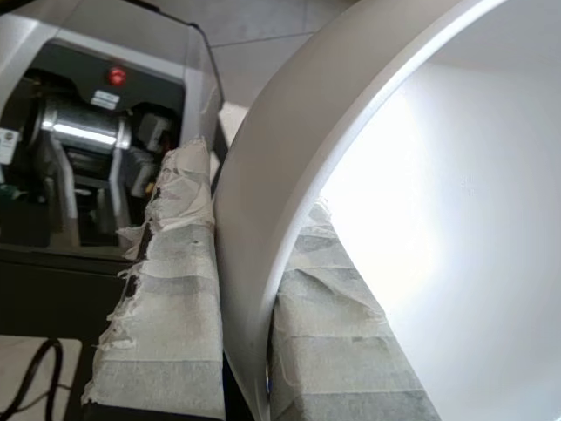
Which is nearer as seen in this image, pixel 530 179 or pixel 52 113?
pixel 530 179

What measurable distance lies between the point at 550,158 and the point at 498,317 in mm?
44

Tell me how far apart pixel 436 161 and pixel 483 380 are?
5.9 cm

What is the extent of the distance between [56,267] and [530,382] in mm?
253

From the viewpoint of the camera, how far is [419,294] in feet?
0.540

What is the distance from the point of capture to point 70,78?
0.855 m

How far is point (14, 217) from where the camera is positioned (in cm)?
99.1

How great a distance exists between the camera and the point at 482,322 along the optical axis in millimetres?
164

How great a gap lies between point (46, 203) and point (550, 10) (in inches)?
40.15

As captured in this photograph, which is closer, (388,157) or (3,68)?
(388,157)

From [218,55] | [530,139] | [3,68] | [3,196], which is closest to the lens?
[530,139]

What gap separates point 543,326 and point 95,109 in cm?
88.9

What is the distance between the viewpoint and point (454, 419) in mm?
157

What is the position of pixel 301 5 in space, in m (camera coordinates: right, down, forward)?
(0.043, -0.462, 1.285)

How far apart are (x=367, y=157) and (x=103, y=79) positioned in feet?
2.682

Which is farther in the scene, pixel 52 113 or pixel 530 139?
pixel 52 113

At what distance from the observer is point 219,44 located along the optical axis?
4.006ft

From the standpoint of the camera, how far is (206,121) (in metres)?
1.030

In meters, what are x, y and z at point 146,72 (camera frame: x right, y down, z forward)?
(-0.223, -0.228, 0.907)

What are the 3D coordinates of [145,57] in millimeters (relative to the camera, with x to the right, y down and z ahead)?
(-223, -250, 894)

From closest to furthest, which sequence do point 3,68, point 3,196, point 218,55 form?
point 3,68
point 3,196
point 218,55

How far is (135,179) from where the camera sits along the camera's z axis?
103.8cm

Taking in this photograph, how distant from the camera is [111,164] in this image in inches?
39.09
